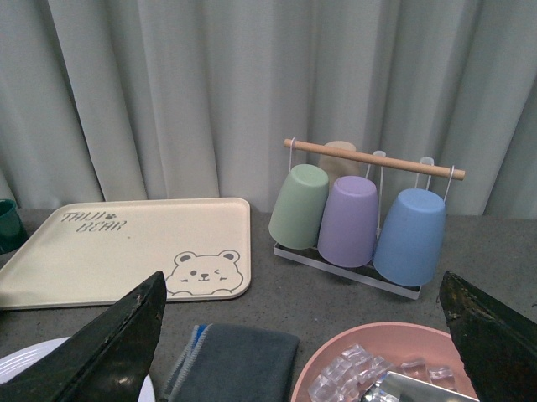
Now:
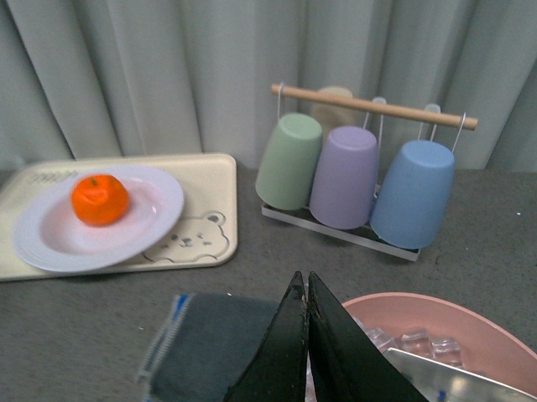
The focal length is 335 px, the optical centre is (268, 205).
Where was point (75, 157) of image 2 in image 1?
[105, 199]
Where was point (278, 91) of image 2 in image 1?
[290, 145]
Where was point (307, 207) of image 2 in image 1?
[315, 247]
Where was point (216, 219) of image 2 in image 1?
[231, 257]
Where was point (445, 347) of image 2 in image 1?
[441, 374]
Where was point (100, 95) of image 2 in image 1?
[132, 145]
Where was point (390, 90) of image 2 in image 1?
[391, 142]
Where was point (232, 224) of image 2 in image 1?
[245, 262]
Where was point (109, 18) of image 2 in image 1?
[147, 82]
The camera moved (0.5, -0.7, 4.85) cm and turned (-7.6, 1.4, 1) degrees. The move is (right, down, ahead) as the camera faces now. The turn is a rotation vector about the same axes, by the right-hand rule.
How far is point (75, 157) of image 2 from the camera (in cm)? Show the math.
In image 1: (105, 199)
Lens distortion: small
Corrected for the turn = (105, 199) rotated by (7.6, -1.4, -1) degrees = (92, 157)
Parallax in x = 92 - 75 = 17 px
Pixels from centre = 92 - 268 = -176 px
Depth = (focal length * move right - pixels from centre * move ahead) / parallax = (335 * 0.5 - (-176) * 4.85) / 17 = (167.5 - (-853.6)) / 17 = 1021.1 / 17 = 60.1 cm
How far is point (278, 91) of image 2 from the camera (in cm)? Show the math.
In image 1: (290, 145)
Lens distortion: small
Corrected for the turn = (290, 145) rotated by (7.6, -1.4, -1) degrees = (281, 98)
Parallax in y = 98 - 91 = 7 px, too small to triangulate
Depth ~ 43.9 cm
